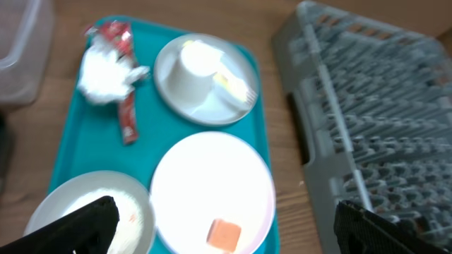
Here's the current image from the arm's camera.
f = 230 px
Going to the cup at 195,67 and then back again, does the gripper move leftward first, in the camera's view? yes
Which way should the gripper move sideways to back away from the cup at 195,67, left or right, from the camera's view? right
